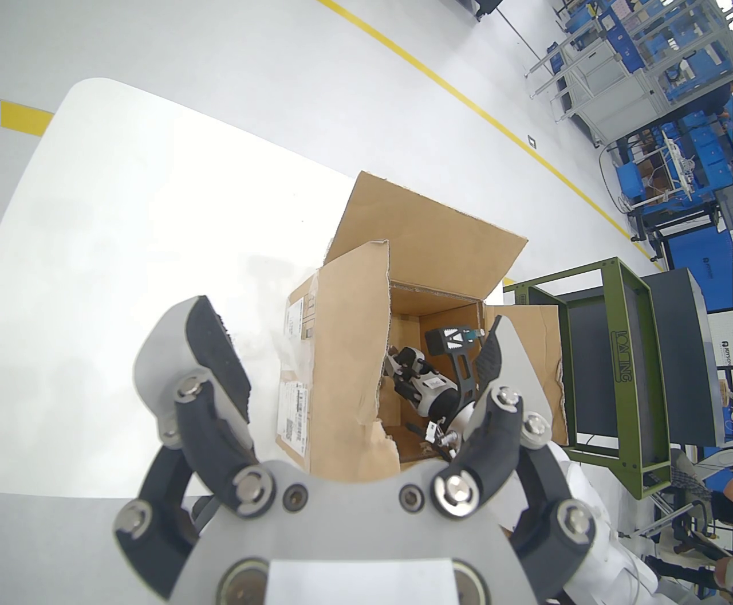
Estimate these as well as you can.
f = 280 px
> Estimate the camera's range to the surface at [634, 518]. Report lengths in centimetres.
216.6 cm.
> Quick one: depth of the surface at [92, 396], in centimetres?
Maybe 32.7 cm.
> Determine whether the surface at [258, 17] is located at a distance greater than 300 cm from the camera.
no
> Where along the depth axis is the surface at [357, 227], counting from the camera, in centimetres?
The depth is 31.1 cm.
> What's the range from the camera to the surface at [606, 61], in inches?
Maybe 98.6 in.
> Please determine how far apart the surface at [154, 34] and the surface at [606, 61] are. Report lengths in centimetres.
Approximately 403.9 cm.
